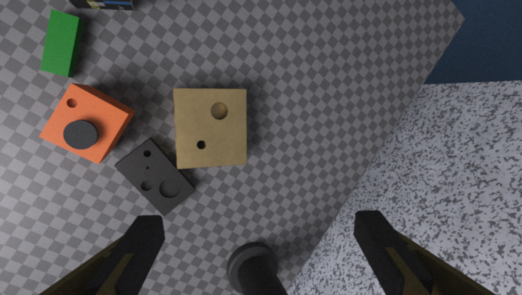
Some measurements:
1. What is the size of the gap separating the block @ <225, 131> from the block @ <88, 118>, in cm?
5.2
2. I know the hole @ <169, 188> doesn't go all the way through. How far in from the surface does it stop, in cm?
0.6
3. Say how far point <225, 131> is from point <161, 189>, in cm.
13.1
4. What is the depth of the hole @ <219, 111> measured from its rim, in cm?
2.5
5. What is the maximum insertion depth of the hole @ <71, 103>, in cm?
0.7
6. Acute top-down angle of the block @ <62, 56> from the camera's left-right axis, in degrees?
75
